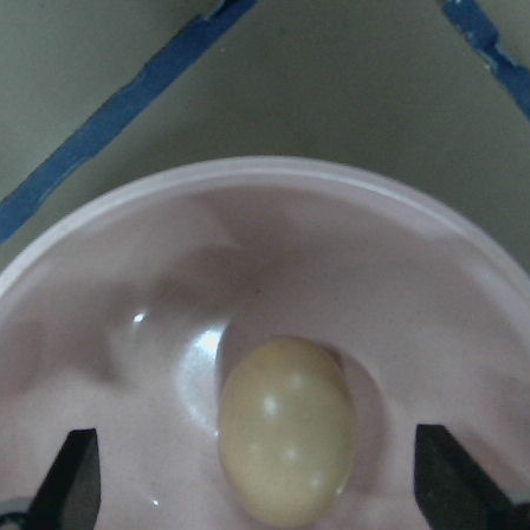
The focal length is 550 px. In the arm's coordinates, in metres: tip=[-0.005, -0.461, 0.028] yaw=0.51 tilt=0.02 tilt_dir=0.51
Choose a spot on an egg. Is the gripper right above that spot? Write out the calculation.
Egg: at (286, 430)
Where the gripper would land: (251, 439)
Error right in the picture ≈ 0.010 m
Error up in the picture ≈ 0.004 m
Picture right, in the arm's axes = (cos(yaw), sin(yaw)) = (cos(0.51), sin(0.51)) = (0.873, 0.488)
Picture up, in the arm's axes = (-sin(yaw), cos(yaw)) = (-0.488, 0.873)
Move = error right * picture right + error up * picture up = 0.010 * (0.873, 0.488) + 0.004 * (-0.488, 0.873) = (0.007, 0.008) m
Goal = tip + move = (-0.005, -0.461) + (0.007, 0.008) = (0.002, -0.453) m
Distance to move = sqrt(0.007^2 + 0.008^2) = 0.011 m
Lined up (within 0.02 m)? 0.011 < 0.02, so yes
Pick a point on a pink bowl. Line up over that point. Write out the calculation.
Pink bowl: at (114, 329)
Where the gripper would land: (251, 439)
Error right in the picture ≈ -0.041 m
Error up in the picture ≈ 0.033 m
Picture right, in the arm's axes = (cos(yaw), sin(yaw)) = (cos(0.51), sin(0.51)) = (0.873, 0.488)
Picture up, in the arm's axes = (-sin(yaw), cos(yaw)) = (-0.488, 0.873)
Move = error right * picture right + error up * picture up = -0.041 * (0.873, 0.488) + 0.033 * (-0.488, 0.873) = (-0.052, 0.009) m
Goal = tip + move = (-0.005, -0.461) + (-0.052, 0.009) = (-0.057, -0.452) m
Distance to move = sqrt((-0.052)^2 + 0.009^2) = 0.053 m
Lined up before the move (within 0.02 m)? 0.053 >= 0.02, so no
